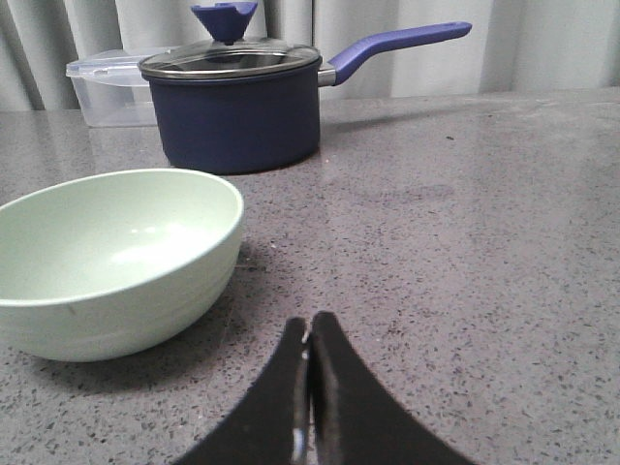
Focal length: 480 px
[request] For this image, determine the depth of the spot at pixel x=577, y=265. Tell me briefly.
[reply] The camera sees the spot at pixel x=577, y=265 at a depth of 27.3 cm.
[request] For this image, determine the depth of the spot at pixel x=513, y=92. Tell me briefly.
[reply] The camera sees the spot at pixel x=513, y=92 at a depth of 64.6 cm.
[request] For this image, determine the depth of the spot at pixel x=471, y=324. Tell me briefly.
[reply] The camera sees the spot at pixel x=471, y=324 at a depth of 23.3 cm.
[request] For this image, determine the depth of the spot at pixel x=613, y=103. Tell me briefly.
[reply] The camera sees the spot at pixel x=613, y=103 at a depth of 57.0 cm.
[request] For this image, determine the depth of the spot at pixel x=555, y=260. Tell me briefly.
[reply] The camera sees the spot at pixel x=555, y=260 at a depth of 27.9 cm.
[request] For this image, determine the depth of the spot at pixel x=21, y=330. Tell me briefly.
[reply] The camera sees the spot at pixel x=21, y=330 at a depth of 18.4 cm.
